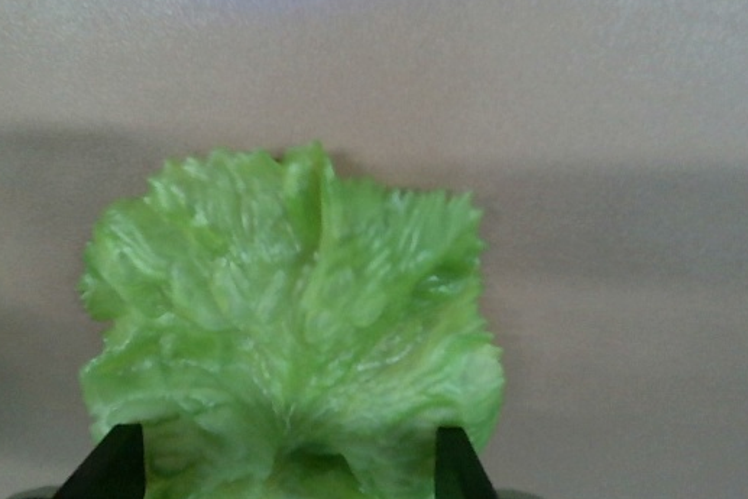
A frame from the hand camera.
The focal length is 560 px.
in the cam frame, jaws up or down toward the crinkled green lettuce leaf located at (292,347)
up
